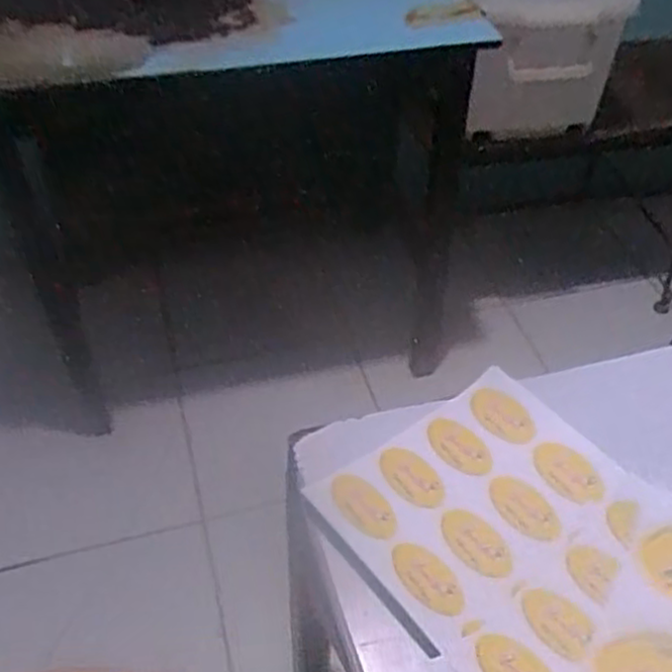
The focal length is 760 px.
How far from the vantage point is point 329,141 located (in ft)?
4.414

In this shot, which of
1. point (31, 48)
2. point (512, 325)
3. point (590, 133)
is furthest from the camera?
point (512, 325)

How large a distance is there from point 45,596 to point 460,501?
1.108 m

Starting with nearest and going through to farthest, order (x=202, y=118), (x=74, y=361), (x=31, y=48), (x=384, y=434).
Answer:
1. (x=384, y=434)
2. (x=31, y=48)
3. (x=202, y=118)
4. (x=74, y=361)

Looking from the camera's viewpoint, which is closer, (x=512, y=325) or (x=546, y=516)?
(x=546, y=516)

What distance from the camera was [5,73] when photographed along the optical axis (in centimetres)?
123.7

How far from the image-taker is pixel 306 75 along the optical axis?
3.826ft

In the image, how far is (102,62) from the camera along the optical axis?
110.6 centimetres

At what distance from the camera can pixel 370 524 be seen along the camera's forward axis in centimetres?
55.3

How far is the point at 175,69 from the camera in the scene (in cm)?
114.5

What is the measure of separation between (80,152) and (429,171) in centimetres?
65.2

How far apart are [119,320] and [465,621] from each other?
4.659ft

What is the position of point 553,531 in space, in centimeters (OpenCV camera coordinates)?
(16.2, 14.5, 55.5)

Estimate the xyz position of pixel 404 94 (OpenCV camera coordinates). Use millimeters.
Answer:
(114, -396, 1262)

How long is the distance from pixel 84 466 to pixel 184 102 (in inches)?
31.78

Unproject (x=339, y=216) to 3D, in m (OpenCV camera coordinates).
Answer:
(0.007, -0.240, 1.541)

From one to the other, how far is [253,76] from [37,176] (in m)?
0.578

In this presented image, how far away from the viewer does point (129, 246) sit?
1.629m

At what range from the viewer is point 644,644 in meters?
0.279

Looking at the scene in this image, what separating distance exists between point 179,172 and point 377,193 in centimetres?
37.8

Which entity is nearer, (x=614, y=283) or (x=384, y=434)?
(x=384, y=434)

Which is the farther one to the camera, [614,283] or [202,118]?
[614,283]

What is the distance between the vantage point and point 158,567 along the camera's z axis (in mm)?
1429
